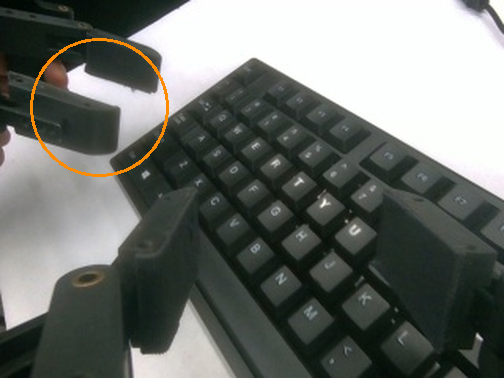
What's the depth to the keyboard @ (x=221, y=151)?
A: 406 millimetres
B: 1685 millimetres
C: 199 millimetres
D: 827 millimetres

C: 199 millimetres

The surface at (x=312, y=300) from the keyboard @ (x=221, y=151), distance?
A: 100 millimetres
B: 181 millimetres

A: 100 millimetres

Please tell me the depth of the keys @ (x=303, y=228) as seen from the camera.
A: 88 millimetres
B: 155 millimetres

B: 155 millimetres

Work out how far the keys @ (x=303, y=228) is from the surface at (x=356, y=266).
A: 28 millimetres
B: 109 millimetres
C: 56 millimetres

A: 28 millimetres

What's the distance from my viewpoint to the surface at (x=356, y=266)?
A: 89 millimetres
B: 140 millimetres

B: 140 millimetres

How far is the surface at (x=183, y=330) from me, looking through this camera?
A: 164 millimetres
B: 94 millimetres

A: 164 millimetres

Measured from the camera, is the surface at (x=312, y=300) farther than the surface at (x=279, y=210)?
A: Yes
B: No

B: No

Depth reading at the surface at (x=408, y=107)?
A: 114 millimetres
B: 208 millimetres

B: 208 millimetres

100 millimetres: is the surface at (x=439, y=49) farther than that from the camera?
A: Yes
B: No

A: Yes

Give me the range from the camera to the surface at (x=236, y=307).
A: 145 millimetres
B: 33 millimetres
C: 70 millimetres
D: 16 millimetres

A: 145 millimetres

